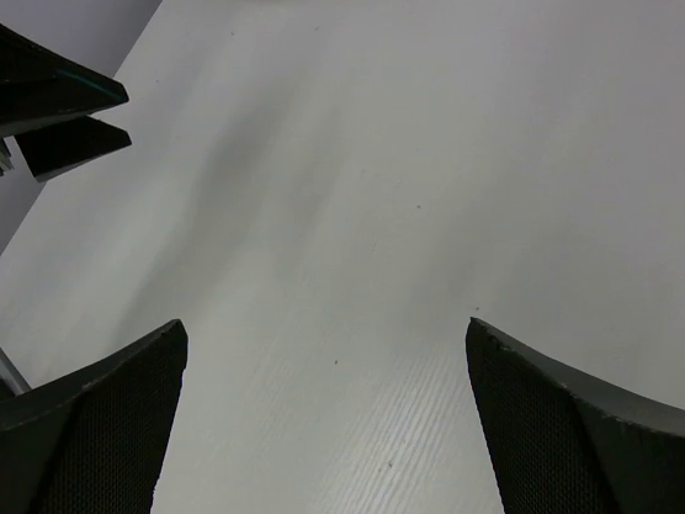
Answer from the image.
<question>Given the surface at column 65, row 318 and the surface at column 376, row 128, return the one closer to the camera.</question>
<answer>The surface at column 376, row 128</answer>
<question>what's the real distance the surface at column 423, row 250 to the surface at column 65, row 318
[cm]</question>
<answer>About 41.8cm</answer>
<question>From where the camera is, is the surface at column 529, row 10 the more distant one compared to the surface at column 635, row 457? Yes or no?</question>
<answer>Yes</answer>
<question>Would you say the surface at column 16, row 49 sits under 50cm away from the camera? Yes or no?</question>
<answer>Yes</answer>
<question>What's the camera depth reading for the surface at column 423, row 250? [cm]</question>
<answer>About 36.8cm</answer>
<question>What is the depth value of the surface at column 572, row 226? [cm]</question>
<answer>About 32.5cm</answer>
